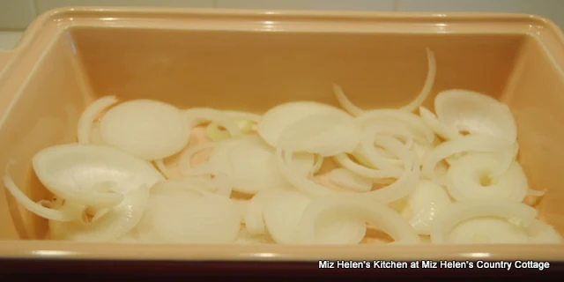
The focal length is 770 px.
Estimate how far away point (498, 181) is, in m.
0.428
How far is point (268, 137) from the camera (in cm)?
44.9
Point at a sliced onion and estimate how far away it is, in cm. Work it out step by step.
Location: (375, 195)
Edge pixels: (278, 168), (418, 177)
Size in pixels = √((418 − 278)² + (177 − 168)²) = 140 px
Physical size ≈ 7.5 cm
Distance = focal length × physical size / size in pixels = 770 × 7.5 / 140 = 41.2 cm
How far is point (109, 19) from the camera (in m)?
0.455
